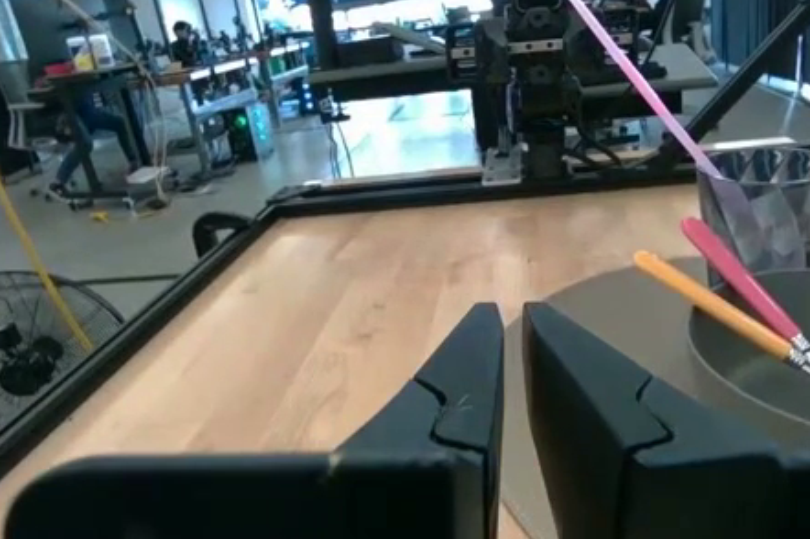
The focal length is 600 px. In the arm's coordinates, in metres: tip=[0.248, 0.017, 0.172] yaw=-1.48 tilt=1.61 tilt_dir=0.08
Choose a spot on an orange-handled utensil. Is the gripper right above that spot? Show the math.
Orange-handled utensil: at (711, 303)
Spot straight below the gripper: below the picture
Gap right in the picture ≈ 0.125 m
Gap up in the picture ≈ 0.207 m
Picture right, in the arm's axes = (cos(yaw), sin(yaw)) = (cos(-1.48), sin(-1.48)) = (0.091, -0.996)
Picture up, in the arm's axes = (-sin(yaw), cos(yaw)) = (0.996, 0.091)
Move = gap right × picture right + gap up × picture up = 0.125 × (0.091, -0.996) + 0.207 × (0.996, 0.091) = (0.218, -0.106) m
Target = tip + move = (0.248, 0.017) + (0.218, -0.106) = (0.466, -0.089) m
Length of the move = √(0.218² + (-0.106)²) = 0.242 m
Lined up (within 0.02 m)? 0.242 ≥ 0.02, so no
